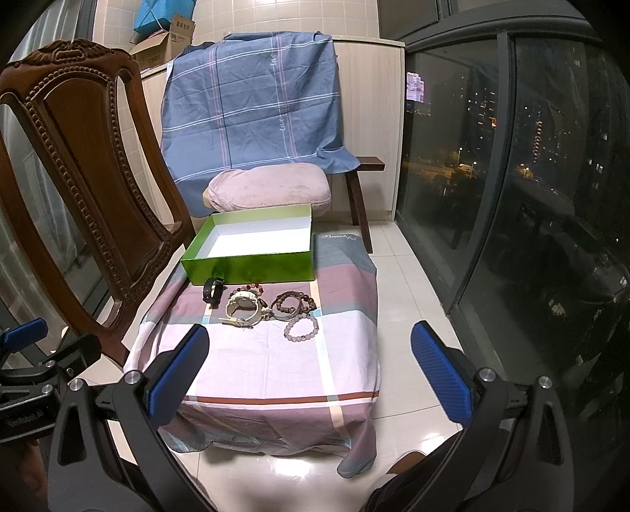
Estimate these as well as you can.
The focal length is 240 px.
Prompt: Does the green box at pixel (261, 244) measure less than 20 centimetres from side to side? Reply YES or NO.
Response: NO

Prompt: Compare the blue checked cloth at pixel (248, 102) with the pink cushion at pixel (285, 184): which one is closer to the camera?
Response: the pink cushion

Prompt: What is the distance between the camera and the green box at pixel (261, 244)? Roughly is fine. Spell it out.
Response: sixty centimetres

